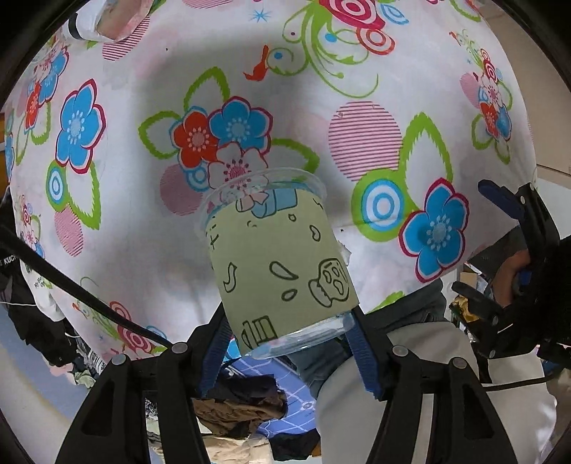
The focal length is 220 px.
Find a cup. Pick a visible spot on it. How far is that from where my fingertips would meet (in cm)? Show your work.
Where the fingertips would meet: at (287, 306), depth: about 13.1 cm
Cup: at (284, 282), depth: about 7.7 cm
Forward = object depth - fingertip depth = 7.7 - 13.1 = -5.4 cm
Right of the fingertips: about -0.1 cm
Down from the fingertips: about -2.3 cm
Straight-line distance = sqrt(forward^2 + right^2 + down^2) = sqrt((-5.4)^2 + (-0.1)^2 + (-2.3)^2) = 5.9 cm
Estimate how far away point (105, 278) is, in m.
0.164
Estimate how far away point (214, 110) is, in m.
0.119
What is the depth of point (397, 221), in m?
0.156
